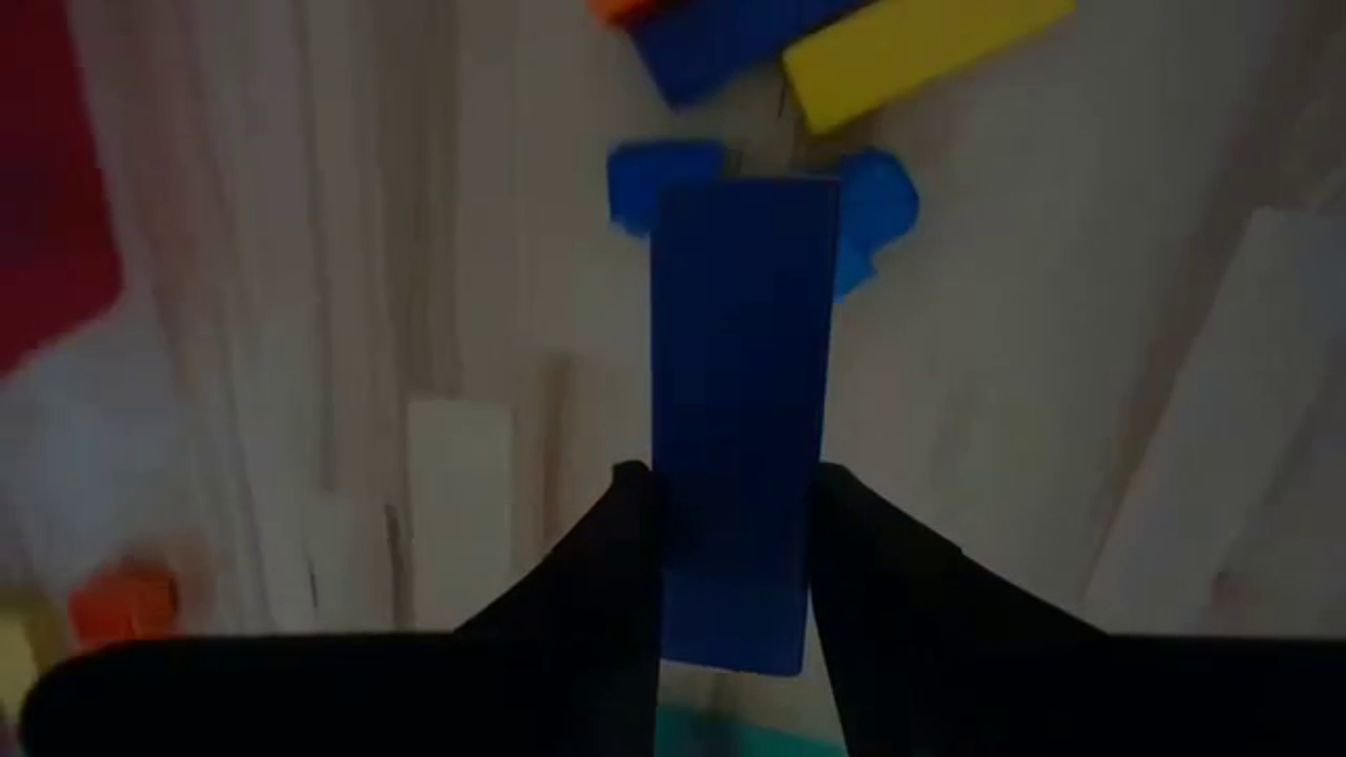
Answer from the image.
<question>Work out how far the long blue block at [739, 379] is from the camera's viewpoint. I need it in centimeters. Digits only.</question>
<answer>9.3</answer>
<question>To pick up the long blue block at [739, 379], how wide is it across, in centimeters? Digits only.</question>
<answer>2.4</answer>
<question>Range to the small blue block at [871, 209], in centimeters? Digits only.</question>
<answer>19.3</answer>
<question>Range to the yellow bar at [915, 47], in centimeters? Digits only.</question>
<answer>18.9</answer>
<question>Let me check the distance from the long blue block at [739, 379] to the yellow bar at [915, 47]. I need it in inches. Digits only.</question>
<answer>5.7</answer>
